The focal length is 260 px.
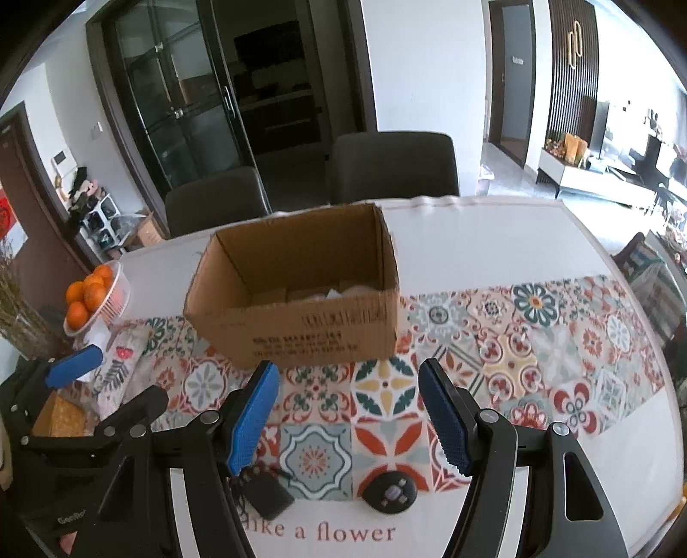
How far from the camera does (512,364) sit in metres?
0.315

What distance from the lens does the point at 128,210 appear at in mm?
1379

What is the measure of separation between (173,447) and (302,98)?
3380mm

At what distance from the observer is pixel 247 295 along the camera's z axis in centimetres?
43.3

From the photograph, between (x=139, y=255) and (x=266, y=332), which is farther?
(x=139, y=255)

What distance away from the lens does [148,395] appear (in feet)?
0.360

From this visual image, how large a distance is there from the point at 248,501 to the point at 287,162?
3126 mm

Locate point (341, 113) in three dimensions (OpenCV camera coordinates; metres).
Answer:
(-0.037, -1.055, 1.277)

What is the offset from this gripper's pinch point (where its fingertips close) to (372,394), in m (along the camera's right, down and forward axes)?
(0.031, 0.092, 0.196)

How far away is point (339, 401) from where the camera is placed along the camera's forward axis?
12.80 inches

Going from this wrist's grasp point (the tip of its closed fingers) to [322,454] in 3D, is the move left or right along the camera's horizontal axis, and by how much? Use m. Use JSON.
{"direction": "left", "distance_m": 0.032}

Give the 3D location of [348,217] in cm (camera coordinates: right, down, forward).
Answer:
(0.1, -10.2, 33.8)

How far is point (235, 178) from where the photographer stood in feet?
2.055

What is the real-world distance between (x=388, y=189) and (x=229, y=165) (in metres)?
1.199

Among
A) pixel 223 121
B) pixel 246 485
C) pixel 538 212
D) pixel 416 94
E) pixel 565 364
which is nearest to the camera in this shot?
pixel 246 485

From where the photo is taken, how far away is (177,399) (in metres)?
0.344

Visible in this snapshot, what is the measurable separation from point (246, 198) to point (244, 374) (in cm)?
48.9

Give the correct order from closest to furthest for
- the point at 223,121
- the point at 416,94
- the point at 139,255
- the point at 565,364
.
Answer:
the point at 565,364
the point at 139,255
the point at 416,94
the point at 223,121

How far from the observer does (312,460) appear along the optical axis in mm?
277

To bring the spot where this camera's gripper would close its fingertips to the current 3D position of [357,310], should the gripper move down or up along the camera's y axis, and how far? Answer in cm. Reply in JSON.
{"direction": "up", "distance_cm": 2.2}

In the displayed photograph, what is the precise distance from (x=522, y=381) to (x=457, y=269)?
0.226 m

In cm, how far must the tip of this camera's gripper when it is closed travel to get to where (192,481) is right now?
9.2

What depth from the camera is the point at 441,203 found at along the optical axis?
57.7cm

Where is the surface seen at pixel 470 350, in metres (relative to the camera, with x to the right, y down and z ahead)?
(0.175, 0.078, 0.342)

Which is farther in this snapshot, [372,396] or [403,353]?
[403,353]

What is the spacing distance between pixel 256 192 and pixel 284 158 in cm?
263.7

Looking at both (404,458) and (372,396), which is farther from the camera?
(372,396)
